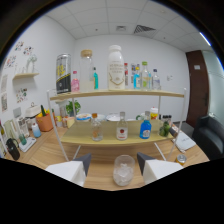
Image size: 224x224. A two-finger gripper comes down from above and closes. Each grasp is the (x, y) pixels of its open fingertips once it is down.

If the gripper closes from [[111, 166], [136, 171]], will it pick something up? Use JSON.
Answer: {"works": true}

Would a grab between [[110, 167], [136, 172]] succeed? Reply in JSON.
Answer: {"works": true}

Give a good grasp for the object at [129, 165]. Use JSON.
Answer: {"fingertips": [[111, 166], [137, 167]]}

